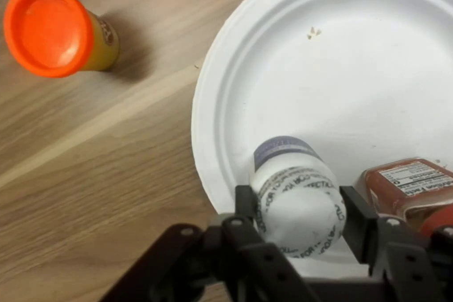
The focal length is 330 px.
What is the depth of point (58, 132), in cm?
25.7
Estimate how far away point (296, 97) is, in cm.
22.9
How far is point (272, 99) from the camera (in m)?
0.231
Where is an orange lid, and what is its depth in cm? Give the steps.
Location: (48, 29)
Edges: (5, 38), (92, 38)
Span in the image = 92 - 5 = 87 px
Physical span: about 5.2 cm
Distance = focal length * physical span / span in the image = 330 * 5.2 / 87 = 19.7 cm
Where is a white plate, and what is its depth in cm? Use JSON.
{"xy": [375, 78], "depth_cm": 22.1}
